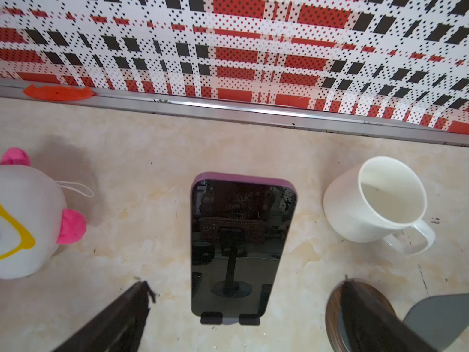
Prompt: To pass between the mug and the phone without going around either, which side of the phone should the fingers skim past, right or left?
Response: right

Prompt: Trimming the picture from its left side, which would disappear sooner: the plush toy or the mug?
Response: the plush toy

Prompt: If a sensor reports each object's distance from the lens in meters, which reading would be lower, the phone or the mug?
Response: the phone

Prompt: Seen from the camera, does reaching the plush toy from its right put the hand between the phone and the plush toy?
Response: yes

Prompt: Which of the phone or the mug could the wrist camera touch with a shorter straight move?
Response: the phone

